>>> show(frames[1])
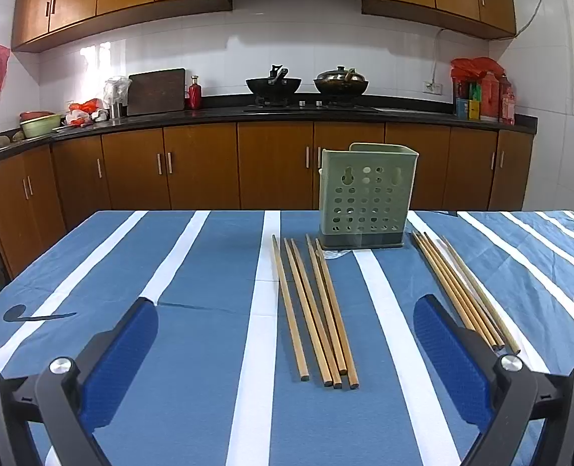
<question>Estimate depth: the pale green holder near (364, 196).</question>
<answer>16.0 inches.</answer>
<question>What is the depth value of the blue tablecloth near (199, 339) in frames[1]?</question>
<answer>10.7 inches.</answer>
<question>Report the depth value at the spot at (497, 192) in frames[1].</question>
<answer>65.3 inches.</answer>
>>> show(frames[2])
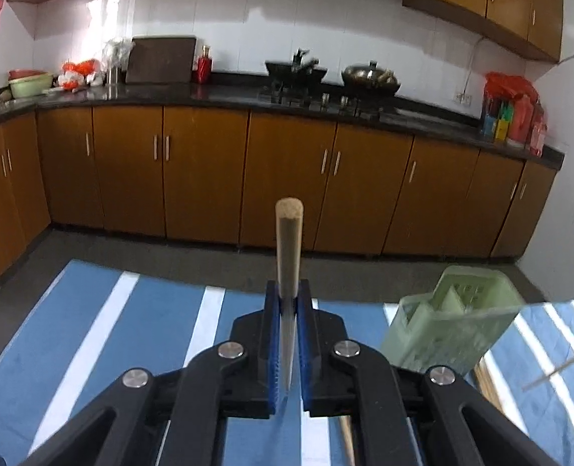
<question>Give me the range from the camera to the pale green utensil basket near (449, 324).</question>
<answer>9.5 inches.</answer>
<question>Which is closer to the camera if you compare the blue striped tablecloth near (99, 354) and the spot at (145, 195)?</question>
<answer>The blue striped tablecloth near (99, 354).</answer>
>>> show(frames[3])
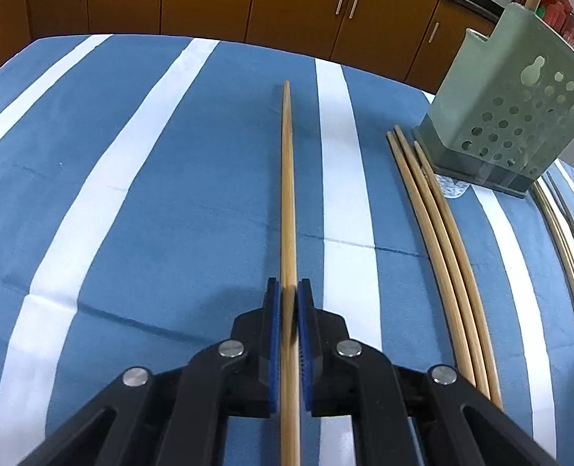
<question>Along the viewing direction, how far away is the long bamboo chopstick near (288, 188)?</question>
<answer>6.5 inches.</answer>
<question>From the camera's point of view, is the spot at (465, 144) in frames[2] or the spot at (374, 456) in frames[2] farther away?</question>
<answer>The spot at (465, 144) in frames[2].</answer>
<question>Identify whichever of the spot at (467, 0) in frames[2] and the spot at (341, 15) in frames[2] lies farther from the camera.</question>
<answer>The spot at (341, 15) in frames[2].</answer>
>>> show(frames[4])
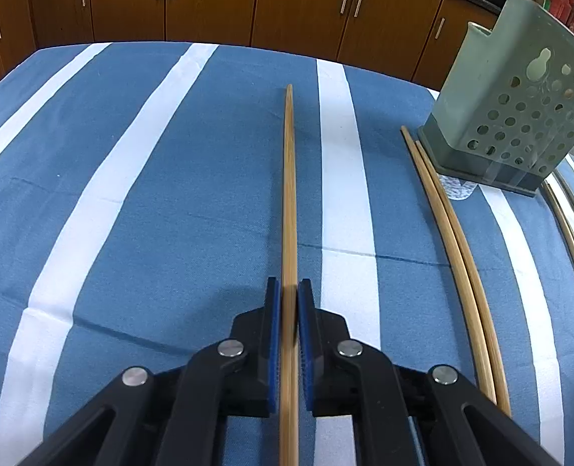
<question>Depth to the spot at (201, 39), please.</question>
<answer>42.7 inches.</answer>
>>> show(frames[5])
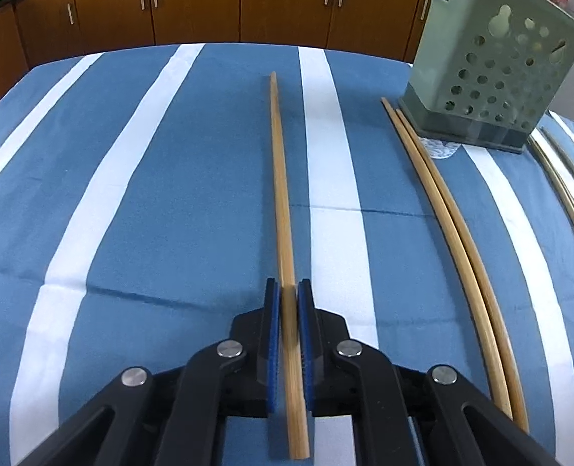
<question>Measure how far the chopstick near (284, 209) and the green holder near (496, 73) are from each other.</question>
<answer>7.2 inches.</answer>
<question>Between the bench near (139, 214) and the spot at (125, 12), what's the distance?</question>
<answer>52.4 inches.</answer>
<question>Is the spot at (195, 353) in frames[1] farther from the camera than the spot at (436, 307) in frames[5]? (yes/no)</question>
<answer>Yes.</answer>
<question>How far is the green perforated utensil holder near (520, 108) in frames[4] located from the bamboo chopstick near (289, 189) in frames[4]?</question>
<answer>6.5 inches.</answer>
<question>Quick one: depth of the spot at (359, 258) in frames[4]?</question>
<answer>5.9 inches.</answer>
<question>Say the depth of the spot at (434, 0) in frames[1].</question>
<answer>52.3 inches.</answer>
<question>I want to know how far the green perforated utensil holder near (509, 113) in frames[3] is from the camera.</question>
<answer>6.4 inches.</answer>
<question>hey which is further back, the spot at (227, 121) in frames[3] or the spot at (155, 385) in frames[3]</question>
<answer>The spot at (227, 121) in frames[3].</answer>
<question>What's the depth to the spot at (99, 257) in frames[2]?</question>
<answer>53.3 inches.</answer>
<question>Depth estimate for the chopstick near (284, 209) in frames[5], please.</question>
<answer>6.1 inches.</answer>
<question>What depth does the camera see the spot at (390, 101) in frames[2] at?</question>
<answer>67.5 inches.</answer>
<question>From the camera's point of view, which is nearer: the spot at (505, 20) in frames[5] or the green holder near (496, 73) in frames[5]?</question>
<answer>The spot at (505, 20) in frames[5].</answer>
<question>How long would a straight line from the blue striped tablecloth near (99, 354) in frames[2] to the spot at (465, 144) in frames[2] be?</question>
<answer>63.4 inches.</answer>
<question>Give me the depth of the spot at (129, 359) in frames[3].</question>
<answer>3.9 inches.</answer>
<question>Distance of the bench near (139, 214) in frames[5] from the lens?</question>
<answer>5.8 inches.</answer>
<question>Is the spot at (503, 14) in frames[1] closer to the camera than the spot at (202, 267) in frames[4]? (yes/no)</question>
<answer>No.</answer>
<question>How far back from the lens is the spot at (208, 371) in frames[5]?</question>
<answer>2.7 inches.</answer>
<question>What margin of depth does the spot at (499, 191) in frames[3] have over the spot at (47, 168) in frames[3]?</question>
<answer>3.4 inches.</answer>
